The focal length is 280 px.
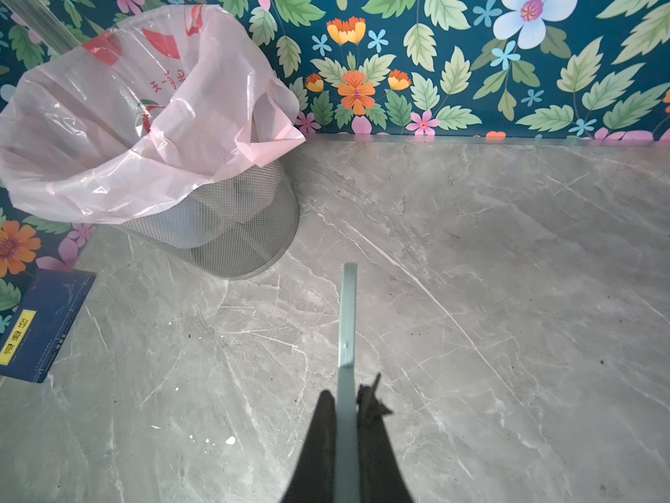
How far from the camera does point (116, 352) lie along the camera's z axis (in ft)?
1.620

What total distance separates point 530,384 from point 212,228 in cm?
44.0

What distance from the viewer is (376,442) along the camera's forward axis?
7.1cm

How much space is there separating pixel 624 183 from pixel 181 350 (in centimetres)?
72.0

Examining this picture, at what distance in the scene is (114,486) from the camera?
407 mm

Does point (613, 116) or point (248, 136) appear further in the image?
point (613, 116)

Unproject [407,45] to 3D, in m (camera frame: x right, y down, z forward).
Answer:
(0.112, -0.297, 0.422)

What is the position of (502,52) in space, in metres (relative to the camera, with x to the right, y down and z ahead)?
(0.242, -0.270, 0.395)

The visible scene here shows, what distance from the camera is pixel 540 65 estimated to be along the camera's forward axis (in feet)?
1.296

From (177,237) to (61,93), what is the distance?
20.9 cm

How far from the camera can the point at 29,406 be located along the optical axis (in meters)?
0.491

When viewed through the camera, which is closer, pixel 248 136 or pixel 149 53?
pixel 248 136

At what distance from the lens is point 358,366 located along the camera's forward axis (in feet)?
1.284

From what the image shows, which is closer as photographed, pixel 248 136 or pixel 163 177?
pixel 163 177

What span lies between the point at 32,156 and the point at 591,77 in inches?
27.92

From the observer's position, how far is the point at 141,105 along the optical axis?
0.405 meters

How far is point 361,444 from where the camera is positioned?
0.233ft

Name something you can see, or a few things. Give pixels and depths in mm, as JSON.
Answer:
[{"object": "blue booklet", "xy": [40, 322], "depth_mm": 546}]
